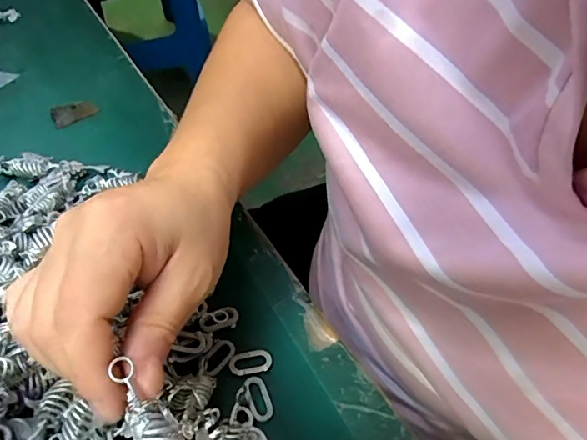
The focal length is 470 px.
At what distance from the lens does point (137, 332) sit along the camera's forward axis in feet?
0.577

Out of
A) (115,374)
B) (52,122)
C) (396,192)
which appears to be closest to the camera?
(115,374)

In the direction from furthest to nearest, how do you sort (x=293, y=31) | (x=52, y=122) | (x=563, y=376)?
1. (x=52, y=122)
2. (x=293, y=31)
3. (x=563, y=376)

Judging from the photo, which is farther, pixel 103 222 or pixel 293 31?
pixel 293 31

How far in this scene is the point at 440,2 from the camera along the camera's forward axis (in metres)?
0.194

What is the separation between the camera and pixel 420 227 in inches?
8.69

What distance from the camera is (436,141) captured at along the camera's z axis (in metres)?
0.211

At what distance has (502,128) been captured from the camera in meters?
0.197

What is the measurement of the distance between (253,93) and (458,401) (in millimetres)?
204

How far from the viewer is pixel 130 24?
1.402m

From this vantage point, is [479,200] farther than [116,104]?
No

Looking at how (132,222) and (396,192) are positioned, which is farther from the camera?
(396,192)

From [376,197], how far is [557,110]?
0.087 metres

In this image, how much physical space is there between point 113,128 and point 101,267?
0.798ft

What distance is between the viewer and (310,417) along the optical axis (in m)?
0.257

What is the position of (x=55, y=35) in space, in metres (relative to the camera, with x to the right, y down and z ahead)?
(-0.220, -0.170, 0.429)

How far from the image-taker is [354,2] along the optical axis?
0.204 m

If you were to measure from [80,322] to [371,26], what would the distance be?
0.163m

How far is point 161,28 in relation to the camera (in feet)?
4.964

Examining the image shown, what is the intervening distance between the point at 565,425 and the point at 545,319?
0.044 metres

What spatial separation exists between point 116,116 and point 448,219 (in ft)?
0.934

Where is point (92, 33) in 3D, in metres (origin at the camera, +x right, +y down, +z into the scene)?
(-0.186, -0.172, 0.434)

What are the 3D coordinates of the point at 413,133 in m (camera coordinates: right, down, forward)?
(0.051, -0.037, 0.215)
